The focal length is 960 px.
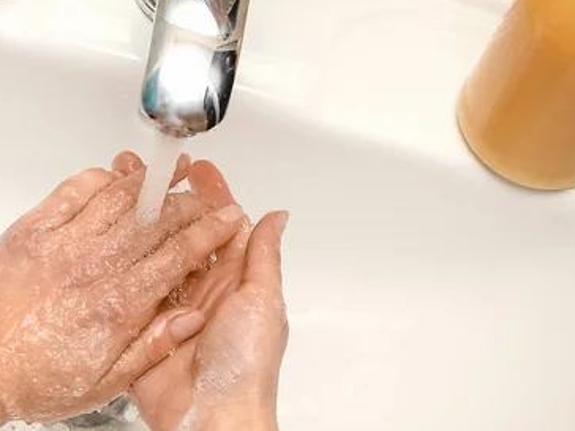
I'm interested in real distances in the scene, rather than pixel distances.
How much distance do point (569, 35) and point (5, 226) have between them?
1.25 feet

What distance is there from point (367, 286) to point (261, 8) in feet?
0.64

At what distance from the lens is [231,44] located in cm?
42

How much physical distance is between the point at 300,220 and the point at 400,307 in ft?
0.29

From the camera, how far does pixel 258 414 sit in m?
0.52

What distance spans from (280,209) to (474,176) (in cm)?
13

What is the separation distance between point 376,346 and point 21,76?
0.29m

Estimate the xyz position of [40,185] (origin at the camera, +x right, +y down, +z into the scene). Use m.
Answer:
(-0.17, -0.02, 0.65)

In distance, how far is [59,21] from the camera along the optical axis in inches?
22.6

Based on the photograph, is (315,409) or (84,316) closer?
(84,316)

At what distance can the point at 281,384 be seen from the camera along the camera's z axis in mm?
634

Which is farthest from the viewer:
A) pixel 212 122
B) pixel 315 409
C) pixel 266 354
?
pixel 315 409

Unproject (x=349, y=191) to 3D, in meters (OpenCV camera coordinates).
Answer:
(0.04, -0.01, 0.61)

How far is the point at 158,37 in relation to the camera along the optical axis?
0.42 metres

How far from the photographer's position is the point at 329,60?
60 centimetres

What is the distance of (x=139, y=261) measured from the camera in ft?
1.80

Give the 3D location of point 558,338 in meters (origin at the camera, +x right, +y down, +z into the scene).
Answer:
(0.17, 0.08, 0.61)

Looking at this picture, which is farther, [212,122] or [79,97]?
[79,97]

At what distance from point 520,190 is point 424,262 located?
86 mm

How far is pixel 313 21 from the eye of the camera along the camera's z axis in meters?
0.61

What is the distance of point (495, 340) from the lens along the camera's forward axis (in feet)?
2.05

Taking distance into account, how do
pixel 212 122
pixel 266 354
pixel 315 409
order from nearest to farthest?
pixel 212 122
pixel 266 354
pixel 315 409
